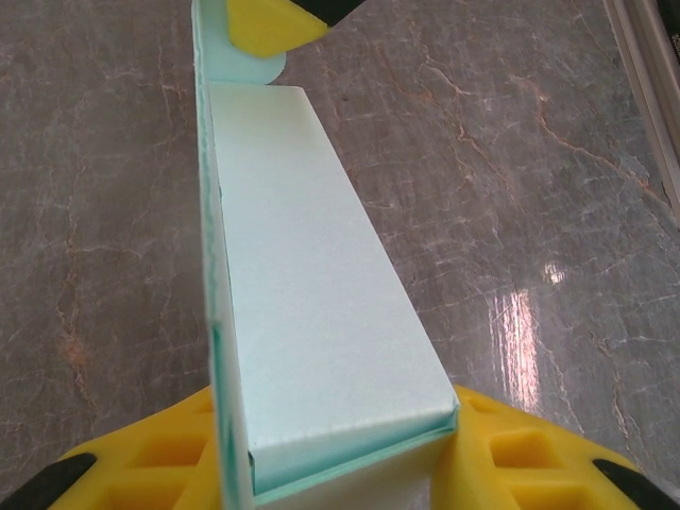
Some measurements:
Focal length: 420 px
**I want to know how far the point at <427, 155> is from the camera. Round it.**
Approximately 29 cm.

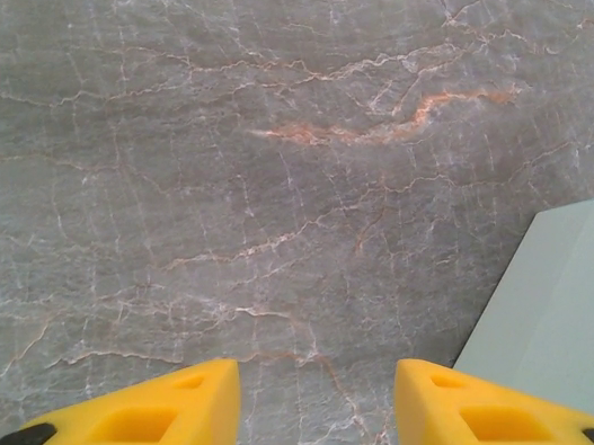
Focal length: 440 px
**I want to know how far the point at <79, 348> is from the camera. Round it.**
Approximately 16 cm.

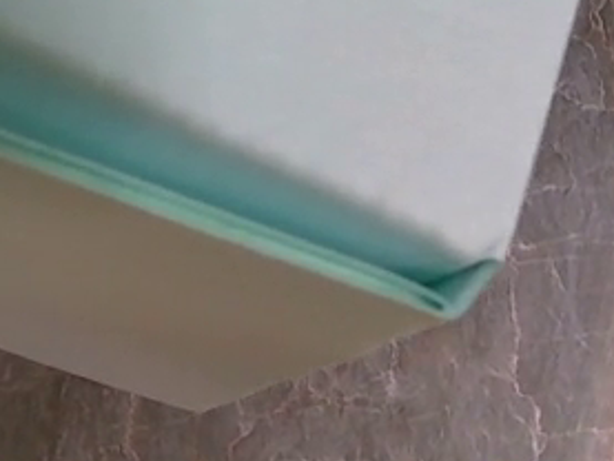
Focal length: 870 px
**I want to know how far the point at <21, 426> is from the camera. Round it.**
Approximately 17 cm.

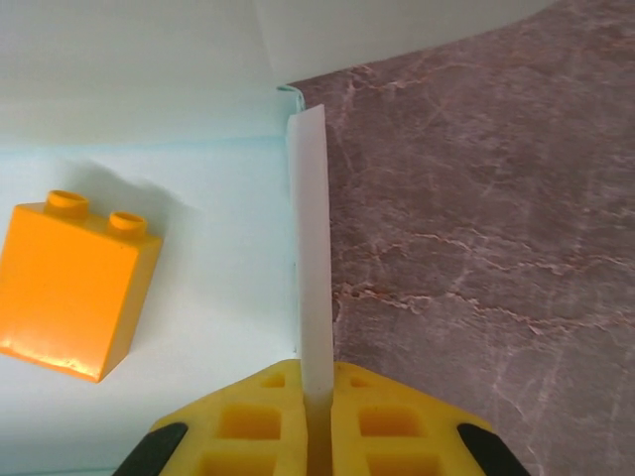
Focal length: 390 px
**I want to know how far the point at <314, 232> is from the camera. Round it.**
Approximately 8 cm.

